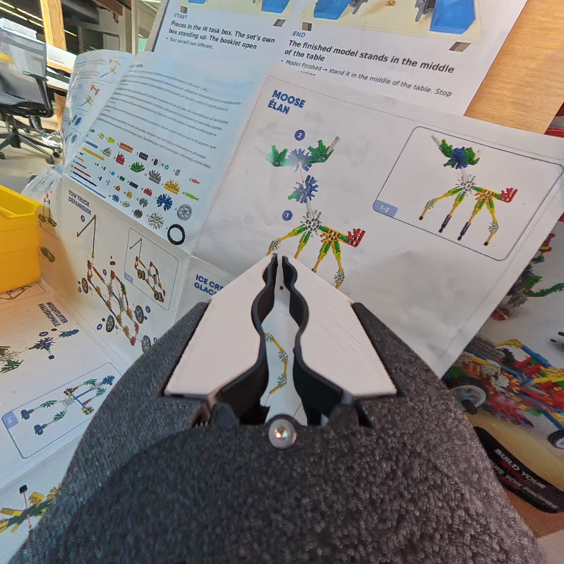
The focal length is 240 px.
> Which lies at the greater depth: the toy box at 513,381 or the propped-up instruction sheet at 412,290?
I'd go with the toy box.
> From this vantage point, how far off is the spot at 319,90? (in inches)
About 5.6 in.
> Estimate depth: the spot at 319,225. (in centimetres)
Approximately 14.9 cm.
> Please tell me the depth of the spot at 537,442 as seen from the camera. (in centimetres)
Depth: 17.7 cm.
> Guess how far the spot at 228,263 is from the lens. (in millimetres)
Maybe 175 mm.
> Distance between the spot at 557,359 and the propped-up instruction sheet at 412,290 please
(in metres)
I get 0.134 m.
